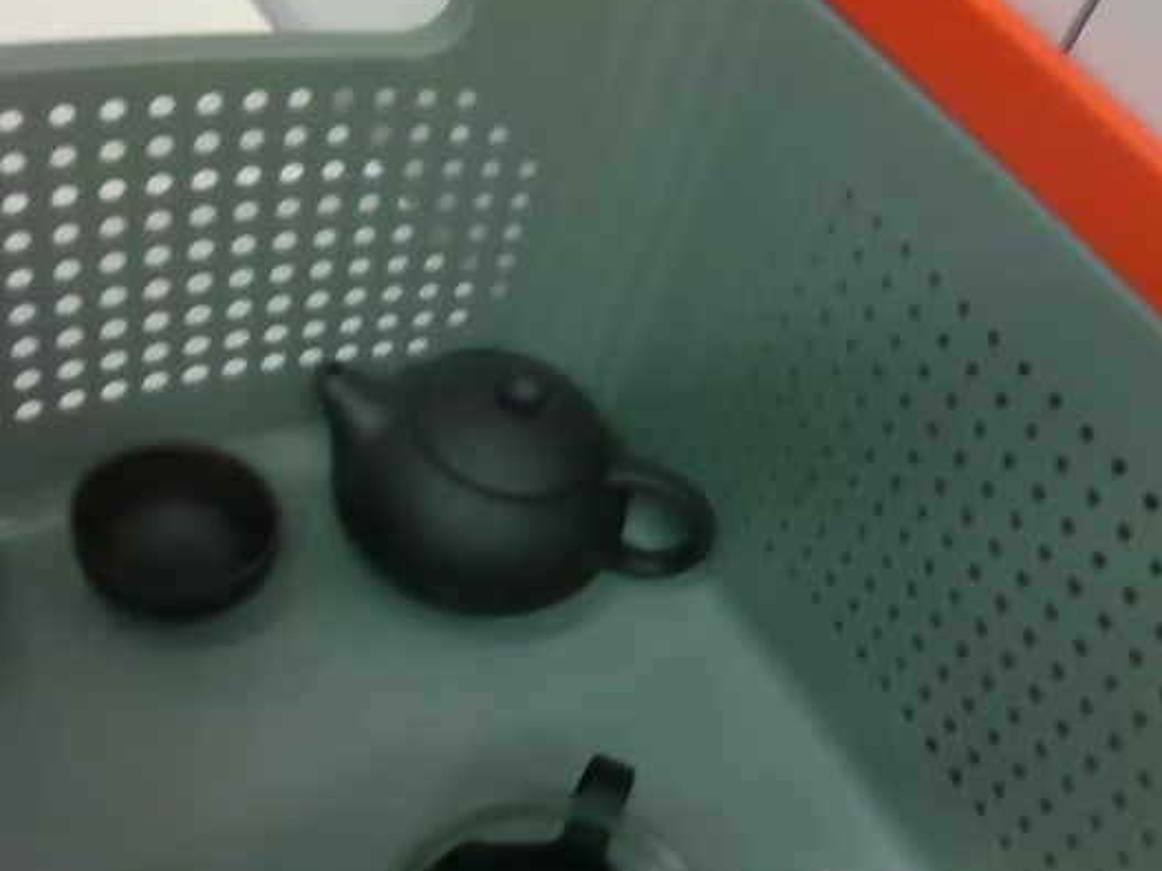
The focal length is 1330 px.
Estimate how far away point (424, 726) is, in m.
0.351
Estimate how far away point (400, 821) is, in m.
0.332
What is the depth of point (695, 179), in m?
0.367
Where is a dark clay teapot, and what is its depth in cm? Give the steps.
Location: (488, 486)
Opposite edges: (335, 498), (644, 464)
Size in pixels = √((644 - 335)² + (498 - 464)²) = 311 px
Physical size ≈ 9.0 cm
Distance from the camera = focal length × physical size / size in pixels = 1330 × 9.0 / 311 = 38.5 cm
